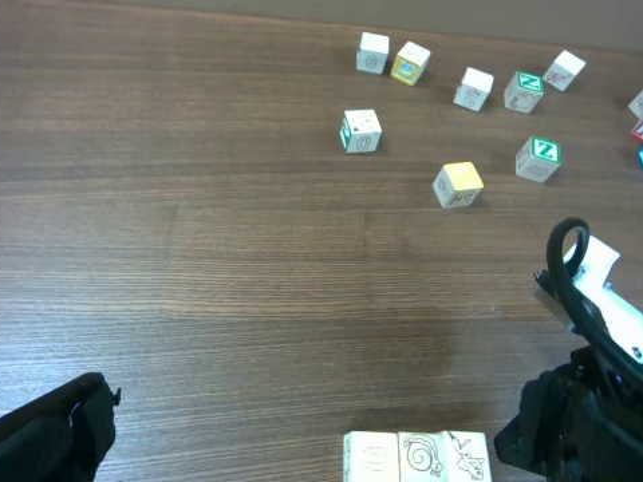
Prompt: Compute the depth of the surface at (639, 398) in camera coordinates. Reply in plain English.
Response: The distance from the camera to the surface at (639, 398) comes out to 8 inches.

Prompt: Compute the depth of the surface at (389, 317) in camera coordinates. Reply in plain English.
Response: The distance from the camera to the surface at (389, 317) comes out to 14 inches.

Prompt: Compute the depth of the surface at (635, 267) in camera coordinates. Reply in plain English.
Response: The distance from the camera to the surface at (635, 267) comes out to 16 inches.

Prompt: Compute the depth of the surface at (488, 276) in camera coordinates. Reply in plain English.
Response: The distance from the camera to the surface at (488, 276) comes out to 15 inches.

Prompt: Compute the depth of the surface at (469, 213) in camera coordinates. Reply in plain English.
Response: The distance from the camera to the surface at (469, 213) comes out to 16 inches.

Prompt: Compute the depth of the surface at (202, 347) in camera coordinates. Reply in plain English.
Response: The distance from the camera to the surface at (202, 347) comes out to 12 inches.

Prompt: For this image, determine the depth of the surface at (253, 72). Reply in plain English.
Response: Measured from the camera, the surface at (253, 72) is 18 inches away.

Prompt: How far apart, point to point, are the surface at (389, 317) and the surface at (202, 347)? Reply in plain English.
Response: The straight-line distance between the surface at (389, 317) and the surface at (202, 347) is 6 inches.

